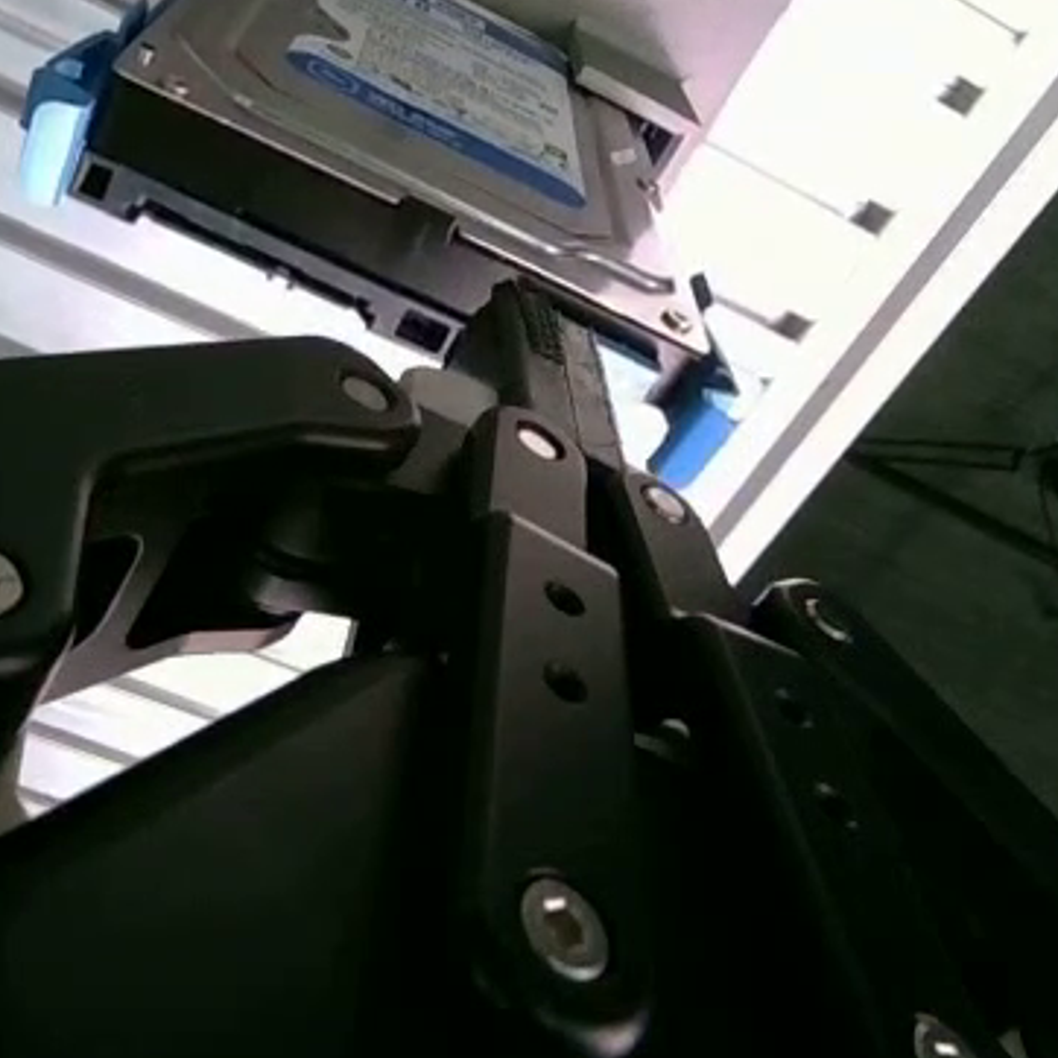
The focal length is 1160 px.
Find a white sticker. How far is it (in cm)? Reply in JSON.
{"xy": [425, 59], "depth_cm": 23.1}
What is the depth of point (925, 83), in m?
0.313
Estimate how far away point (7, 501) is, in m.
0.081
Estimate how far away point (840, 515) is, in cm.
135.4
